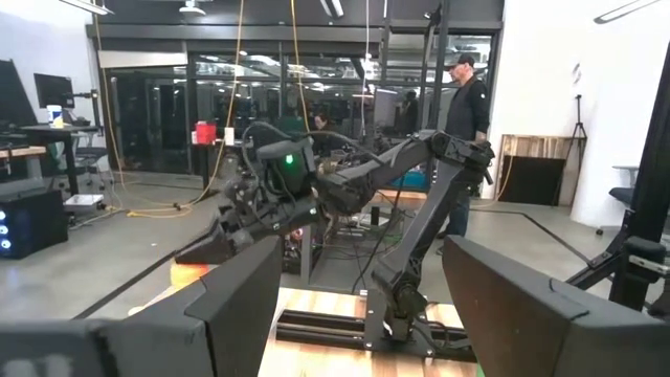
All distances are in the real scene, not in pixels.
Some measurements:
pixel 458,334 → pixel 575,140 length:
16.4 feet.
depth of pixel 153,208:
13.4 feet.
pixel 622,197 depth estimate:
11.7 feet.
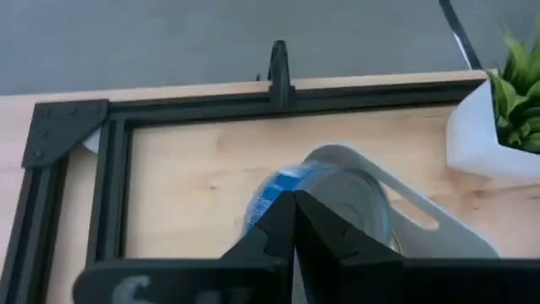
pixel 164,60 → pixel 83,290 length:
3.8 feet.
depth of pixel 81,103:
0.8 feet.
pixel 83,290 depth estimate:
0.1 feet.
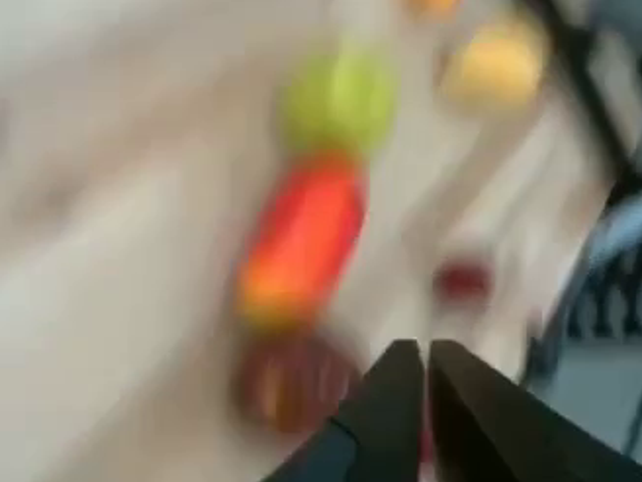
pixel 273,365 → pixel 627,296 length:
2.1 feet.
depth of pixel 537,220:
2.0 feet.
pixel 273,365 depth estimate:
1.1 feet.
